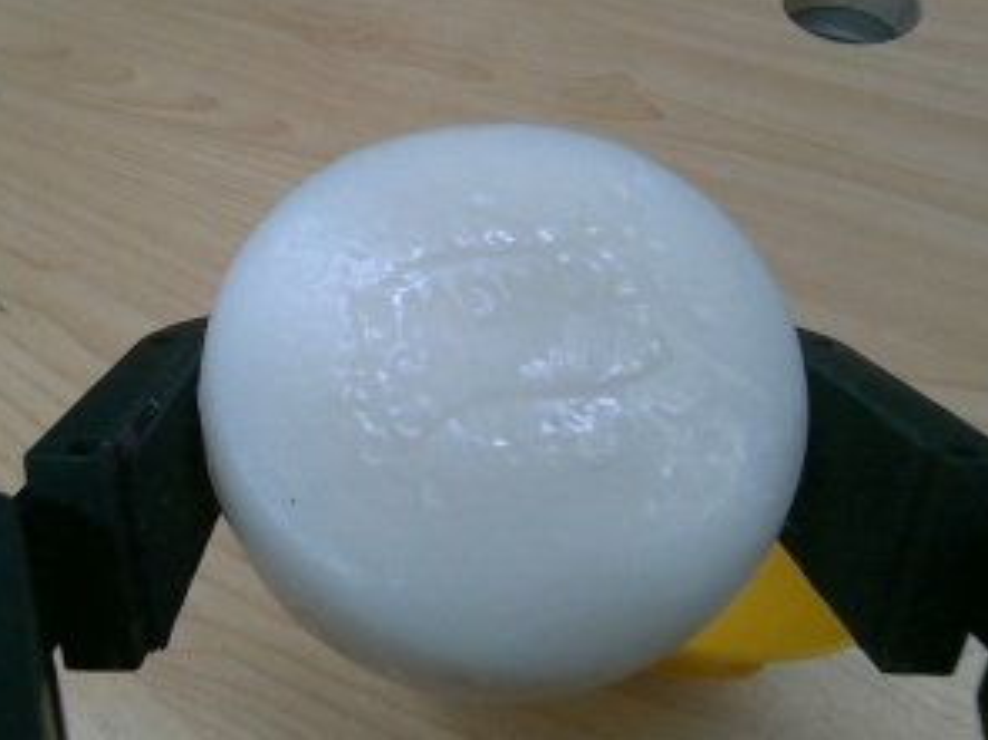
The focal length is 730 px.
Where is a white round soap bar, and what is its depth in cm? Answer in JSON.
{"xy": [504, 386], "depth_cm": 7.1}
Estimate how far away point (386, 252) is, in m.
0.077
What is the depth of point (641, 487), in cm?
6.8
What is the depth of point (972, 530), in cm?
6.7
